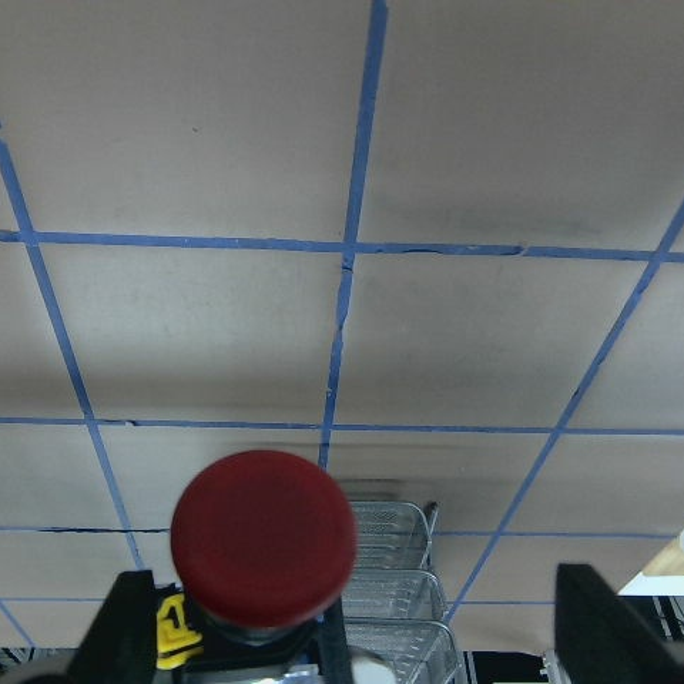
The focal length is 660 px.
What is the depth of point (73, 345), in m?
0.581
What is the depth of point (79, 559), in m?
0.910
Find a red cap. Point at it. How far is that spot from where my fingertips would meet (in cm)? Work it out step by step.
Where the fingertips would meet: pixel (350, 581), depth ≈ 16.0 cm
Red cap: pixel (264, 537), depth ≈ 13.4 cm
Forward = object depth − fingertip depth = 13.4 − 16.0 = -2.6 cm
Right of the fingertips ≈ -1.9 cm
Down from the fingertips ≈ -1.8 cm
Straight-line distance = √(forward² + right² + down²) = √((-2.6)² + (-1.9)² + (-1.8)²) = 3.7 cm
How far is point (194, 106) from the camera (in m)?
0.414
